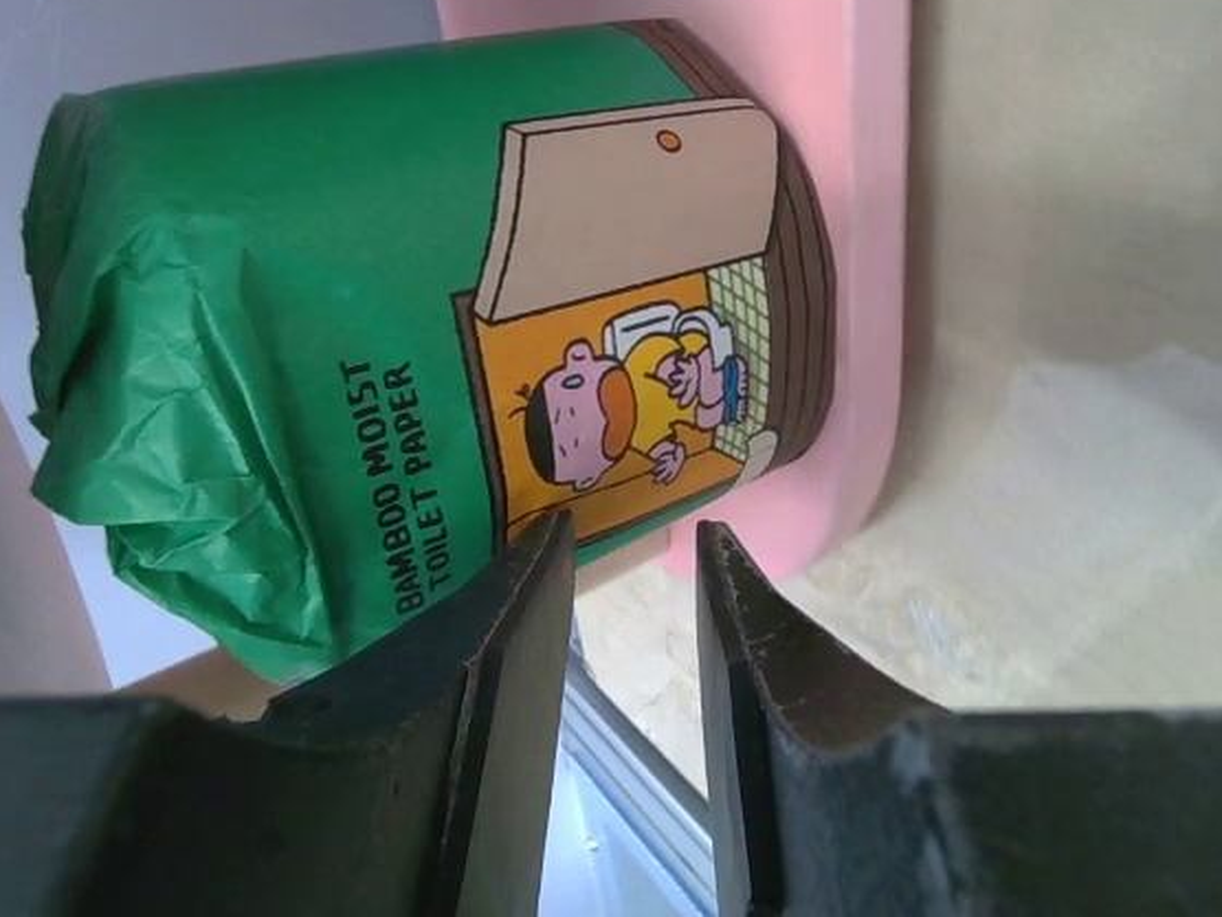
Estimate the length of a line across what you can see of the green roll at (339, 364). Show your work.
Actual span ≈ 13.4 cm
Endpoints: (38, 405), (831, 299)
Apparent span = √((831 − 38)² + (405 − 299)²) = 800 px
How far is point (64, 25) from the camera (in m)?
0.290
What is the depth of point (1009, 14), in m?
0.150
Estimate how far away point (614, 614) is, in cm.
41.1
